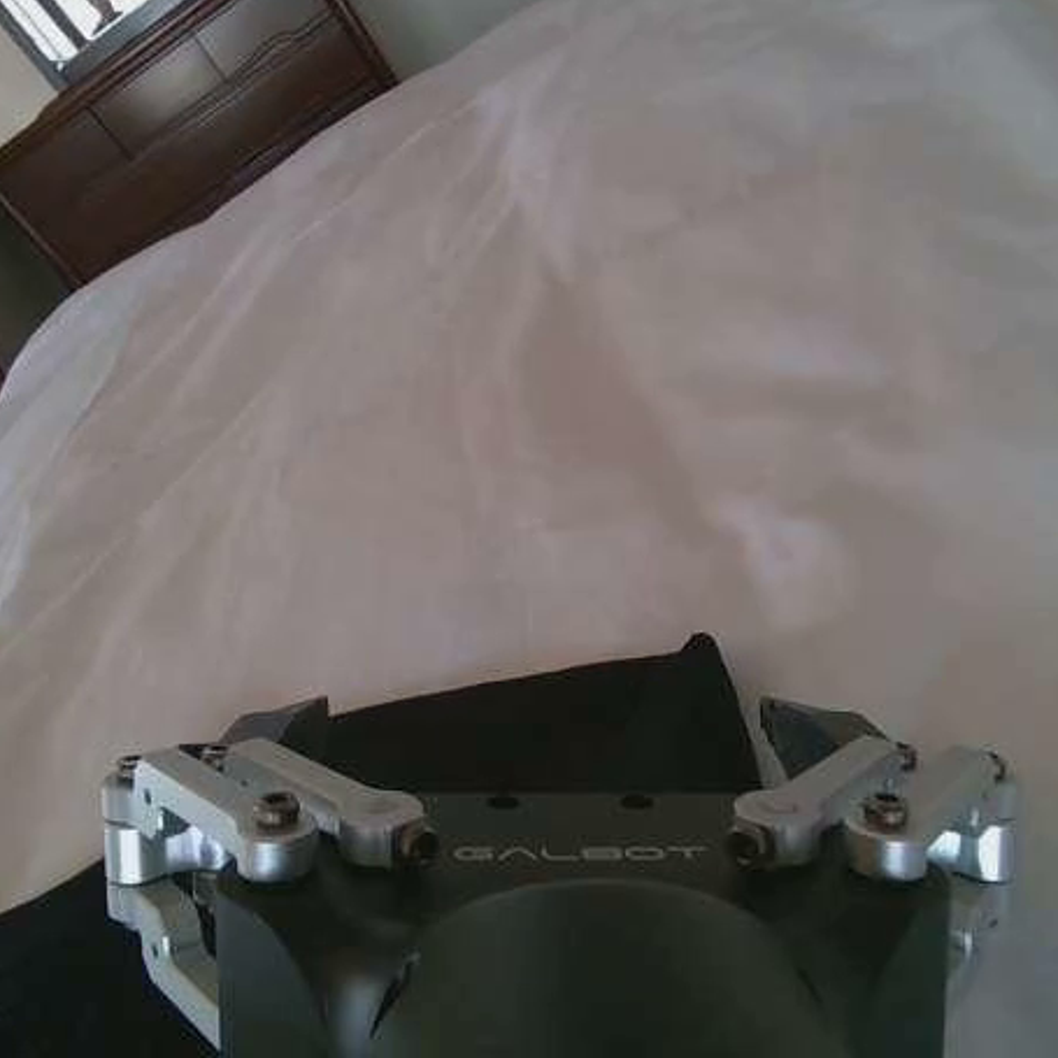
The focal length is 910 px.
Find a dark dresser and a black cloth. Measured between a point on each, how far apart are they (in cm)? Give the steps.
Dark dresser: pixel (263, 56), depth ≈ 248.4 cm
Black cloth: pixel (45, 977), depth ≈ 26.8 cm
Offset across the image ≈ 147.5 cm
Depth offset = 248.4 − 26.8 = 221.6 cm
Distance = √(offset across the image² + depth offset²) = √(147.5² + 221.6²) = 266.2 cm
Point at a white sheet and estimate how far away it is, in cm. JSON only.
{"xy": [784, 303], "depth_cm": 33.5}
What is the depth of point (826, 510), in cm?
26.1
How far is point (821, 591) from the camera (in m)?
0.24
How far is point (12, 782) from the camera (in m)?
0.37
